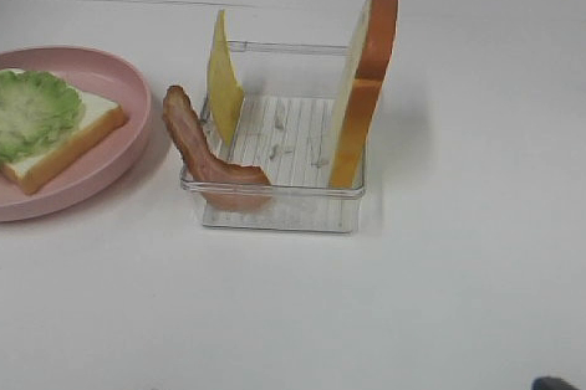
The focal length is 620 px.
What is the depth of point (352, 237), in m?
0.47
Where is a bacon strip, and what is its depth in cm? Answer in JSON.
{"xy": [183, 124], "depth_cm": 43.9}
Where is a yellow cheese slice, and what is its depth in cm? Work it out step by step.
Position in the image: (224, 93)
Edges: (215, 21), (232, 140)
Size in pixels = √((232 - 215)² + (140 - 21)²) = 120 px
True size ≈ 9.6 cm
Depth = focal length · true size / size in pixels = 620 · 9.6 / 120 = 49.6 cm
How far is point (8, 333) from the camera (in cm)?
41.3
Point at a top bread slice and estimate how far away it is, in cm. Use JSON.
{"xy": [31, 172], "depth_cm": 48.4}
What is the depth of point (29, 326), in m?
0.42
